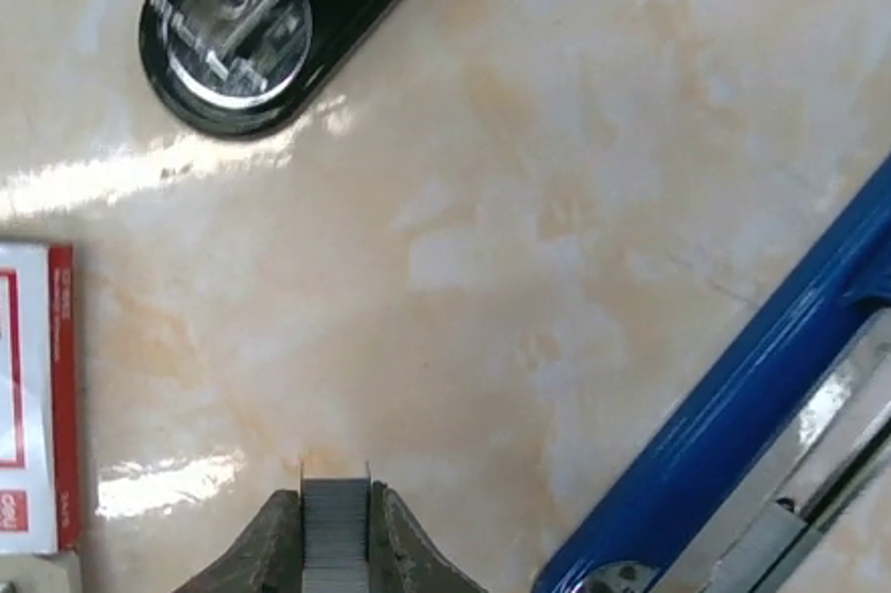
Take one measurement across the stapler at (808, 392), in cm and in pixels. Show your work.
True span ≈ 3.9 cm
Opposite edges: (740, 335), (890, 461)
Span in pixels = √((890 − 740)² + (461 − 335)²) = 196 px
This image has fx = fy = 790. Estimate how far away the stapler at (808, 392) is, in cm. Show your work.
Depth = focal length × true span ÷ span in pixels = 790 × 3.9 ÷ 196 = 15.7 cm
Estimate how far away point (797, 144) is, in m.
0.165
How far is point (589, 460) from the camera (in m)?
0.184
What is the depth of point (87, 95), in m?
0.164
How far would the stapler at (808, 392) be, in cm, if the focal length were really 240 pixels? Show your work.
Depth = focal length × true span ÷ span in pixels = 240 × 3.9 ÷ 196 = 4.8 cm
